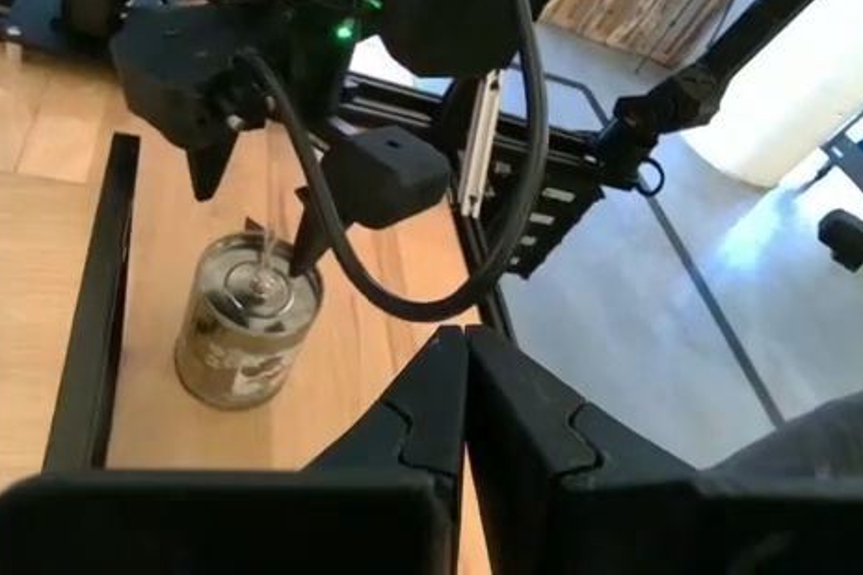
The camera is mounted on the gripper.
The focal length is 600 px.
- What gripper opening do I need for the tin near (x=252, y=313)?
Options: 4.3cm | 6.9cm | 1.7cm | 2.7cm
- 6.9cm
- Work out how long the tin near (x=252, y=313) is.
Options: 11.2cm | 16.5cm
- 11.2cm
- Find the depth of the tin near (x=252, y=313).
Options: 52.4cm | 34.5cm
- 34.5cm
